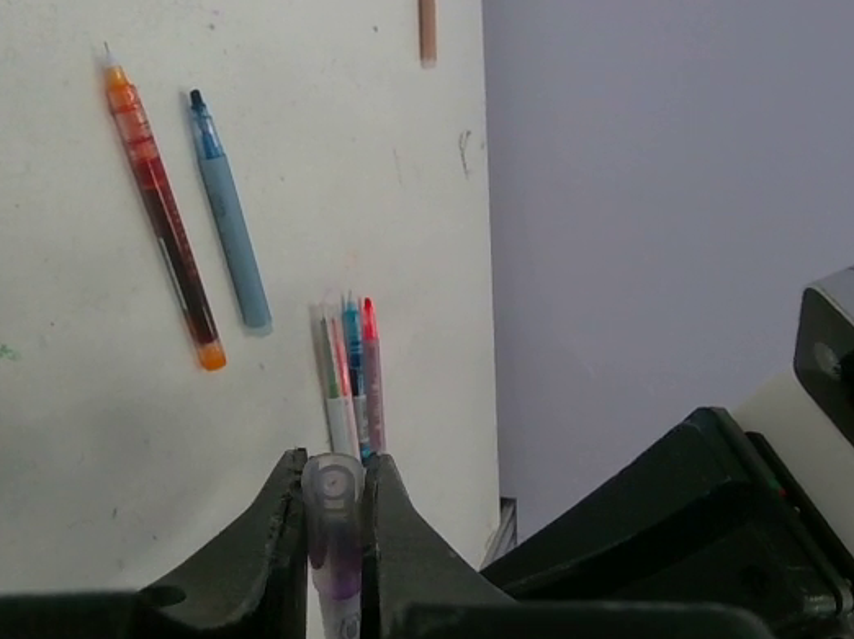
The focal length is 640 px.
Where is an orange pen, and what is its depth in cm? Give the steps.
Location: (131, 121)
Opposite edges: (104, 46), (218, 368)
Apparent size = √((218 - 104)² + (368 - 46)²) = 342 px
True size ≈ 12.1 cm
Distance = focal length × true size / apparent size = 640 × 12.1 / 342 = 22.6 cm
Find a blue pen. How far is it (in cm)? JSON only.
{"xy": [218, 182], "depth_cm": 25.5}
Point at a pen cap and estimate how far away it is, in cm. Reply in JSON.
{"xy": [331, 481], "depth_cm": 12.8}
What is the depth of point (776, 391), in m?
0.174
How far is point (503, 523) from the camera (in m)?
0.793
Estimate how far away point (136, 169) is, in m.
0.221
